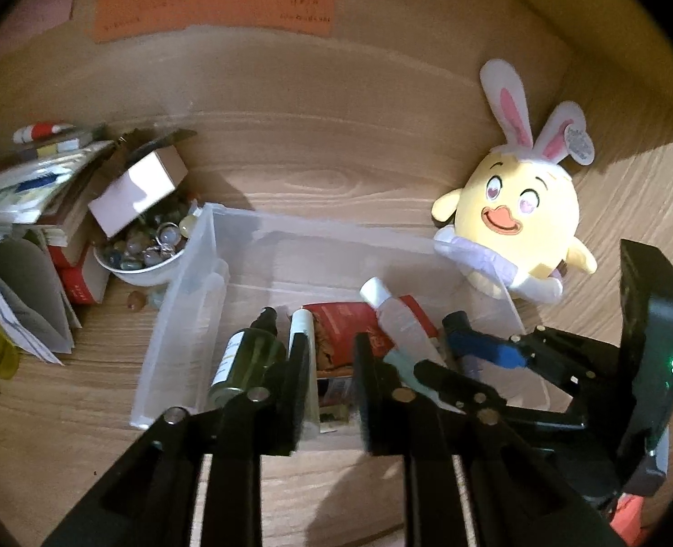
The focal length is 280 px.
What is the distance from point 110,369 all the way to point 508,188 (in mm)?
404

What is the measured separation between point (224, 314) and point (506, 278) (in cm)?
26.1

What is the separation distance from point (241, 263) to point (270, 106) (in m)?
0.143

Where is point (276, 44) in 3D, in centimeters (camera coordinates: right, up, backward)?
(-4.8, 18.7, -16.7)

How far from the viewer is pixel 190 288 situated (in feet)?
0.538

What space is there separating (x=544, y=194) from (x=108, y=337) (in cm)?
42.8

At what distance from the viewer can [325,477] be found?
0.506ft

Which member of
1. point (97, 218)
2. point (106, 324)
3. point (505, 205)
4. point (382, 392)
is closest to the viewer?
point (382, 392)

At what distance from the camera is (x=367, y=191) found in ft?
1.028

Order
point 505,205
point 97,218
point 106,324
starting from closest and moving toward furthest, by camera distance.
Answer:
point 97,218
point 106,324
point 505,205

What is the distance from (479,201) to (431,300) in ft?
0.402

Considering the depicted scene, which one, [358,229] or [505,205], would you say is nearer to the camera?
[358,229]

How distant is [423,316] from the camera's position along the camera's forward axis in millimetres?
258

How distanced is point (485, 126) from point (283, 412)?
36.0 cm

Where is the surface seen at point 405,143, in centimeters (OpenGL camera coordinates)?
(7.5, 14.2, -27.5)

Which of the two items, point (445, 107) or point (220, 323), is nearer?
point (220, 323)

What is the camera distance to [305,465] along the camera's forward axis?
0.158m

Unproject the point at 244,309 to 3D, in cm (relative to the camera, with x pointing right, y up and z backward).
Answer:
(-7.9, -3.1, -23.0)

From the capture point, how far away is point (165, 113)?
0.179 metres

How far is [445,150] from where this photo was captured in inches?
11.47

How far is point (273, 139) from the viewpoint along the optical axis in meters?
0.235

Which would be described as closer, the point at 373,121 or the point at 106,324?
the point at 106,324

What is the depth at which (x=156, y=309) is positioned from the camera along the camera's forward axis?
206 millimetres
